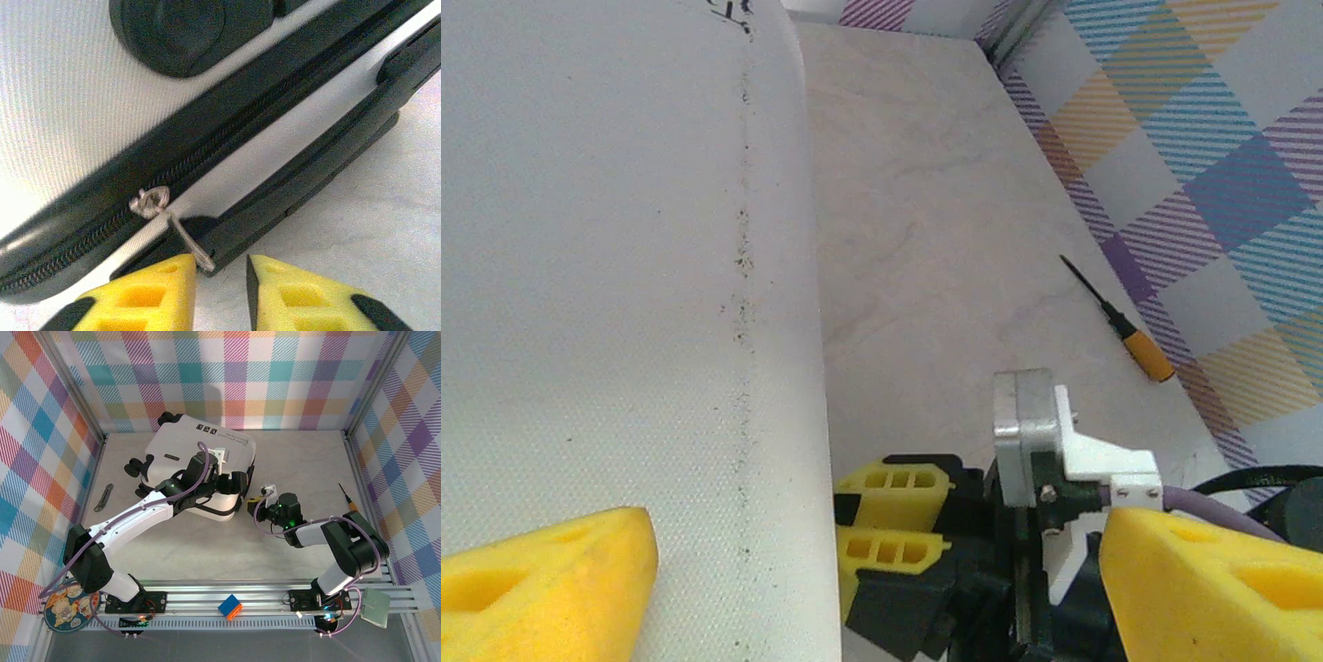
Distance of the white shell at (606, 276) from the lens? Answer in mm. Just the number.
113

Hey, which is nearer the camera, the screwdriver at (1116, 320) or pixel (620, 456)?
pixel (620, 456)

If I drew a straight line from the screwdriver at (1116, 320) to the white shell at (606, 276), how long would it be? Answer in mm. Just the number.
527

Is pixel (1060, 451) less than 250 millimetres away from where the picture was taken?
Yes.

